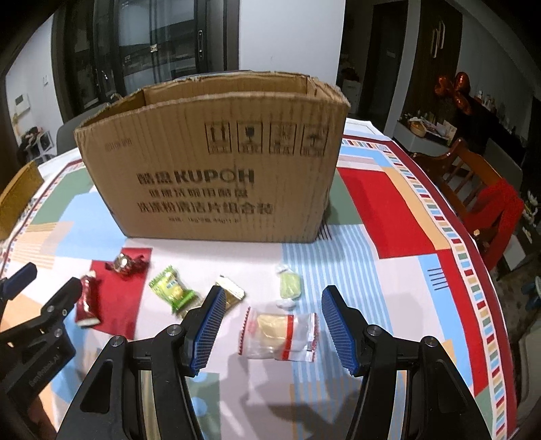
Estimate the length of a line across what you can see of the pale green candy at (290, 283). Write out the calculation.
Real size: about 2.5 cm
Endpoints: (290, 271), (290, 298)
Size in pixels = 298 - 271 = 27 px
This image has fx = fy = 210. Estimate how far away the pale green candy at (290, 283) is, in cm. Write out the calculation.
Depth = focal length * real size / size in pixels = 210 * 2.5 / 27 = 19.4 cm
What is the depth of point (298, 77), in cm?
20.0
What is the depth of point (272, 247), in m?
0.22
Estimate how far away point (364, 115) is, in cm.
266.1
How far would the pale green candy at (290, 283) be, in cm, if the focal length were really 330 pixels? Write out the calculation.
Depth = focal length * real size / size in pixels = 330 * 2.5 / 27 = 30.6 cm
